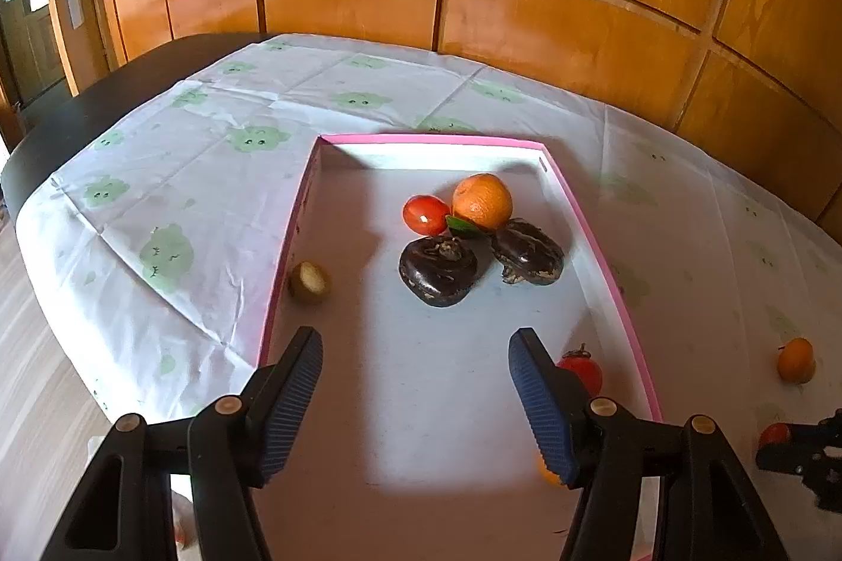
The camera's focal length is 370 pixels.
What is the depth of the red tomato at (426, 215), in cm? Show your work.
True size ~ 2.9 cm
Endpoints: (402, 208), (446, 221)
Apparent size = sqrt((446 - 402)**2 + (221 - 208)**2) = 46 px
Depth = focal length * true size / apparent size = 370 * 2.9 / 46 = 23.3 cm
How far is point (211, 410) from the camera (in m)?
0.07
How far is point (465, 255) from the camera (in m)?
0.20
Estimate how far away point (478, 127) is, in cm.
34.9
